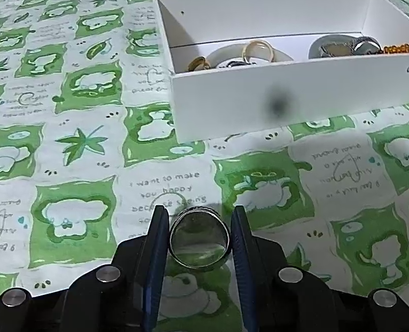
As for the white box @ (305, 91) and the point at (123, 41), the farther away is the point at (123, 41).
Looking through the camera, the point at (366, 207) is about 5.6 in away.
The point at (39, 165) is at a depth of 6.2 in.
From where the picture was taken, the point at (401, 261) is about 4.9 in away.
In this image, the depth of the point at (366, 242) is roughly 5.2 in.
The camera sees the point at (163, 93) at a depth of 7.6 in.
